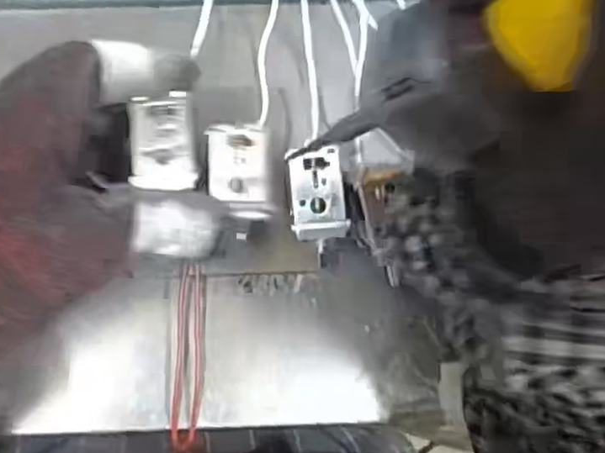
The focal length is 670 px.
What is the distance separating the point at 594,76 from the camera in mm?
145

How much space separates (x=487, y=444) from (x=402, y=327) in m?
0.060

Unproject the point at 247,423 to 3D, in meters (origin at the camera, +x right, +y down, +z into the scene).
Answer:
(-0.028, 0.093, 0.334)

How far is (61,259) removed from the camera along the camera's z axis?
21.7cm

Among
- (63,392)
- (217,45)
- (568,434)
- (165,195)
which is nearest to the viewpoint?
(165,195)

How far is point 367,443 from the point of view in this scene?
0.595 m

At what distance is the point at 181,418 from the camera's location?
12.83 inches

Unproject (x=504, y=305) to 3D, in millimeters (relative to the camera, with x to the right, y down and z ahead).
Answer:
(56, 21, 213)

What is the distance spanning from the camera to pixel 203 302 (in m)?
0.337

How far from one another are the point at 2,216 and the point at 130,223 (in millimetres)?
45

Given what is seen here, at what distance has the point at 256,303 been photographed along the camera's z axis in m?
0.343

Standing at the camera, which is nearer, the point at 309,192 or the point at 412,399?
the point at 309,192

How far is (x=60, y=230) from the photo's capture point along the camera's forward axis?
216 millimetres

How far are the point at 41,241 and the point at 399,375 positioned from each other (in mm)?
199

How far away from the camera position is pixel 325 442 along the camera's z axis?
1.919 ft

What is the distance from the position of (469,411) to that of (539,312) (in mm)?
133

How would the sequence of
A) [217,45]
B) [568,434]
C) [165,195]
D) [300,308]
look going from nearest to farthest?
[165,195] < [568,434] < [300,308] < [217,45]

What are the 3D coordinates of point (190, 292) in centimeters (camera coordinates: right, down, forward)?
(-5.6, 3.2, 33.1)

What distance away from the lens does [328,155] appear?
0.942 feet

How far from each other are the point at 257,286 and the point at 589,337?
16.8cm

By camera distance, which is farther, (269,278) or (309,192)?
(269,278)

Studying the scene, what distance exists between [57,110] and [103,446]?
41.3 cm

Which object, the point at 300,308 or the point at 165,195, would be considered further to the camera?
the point at 300,308
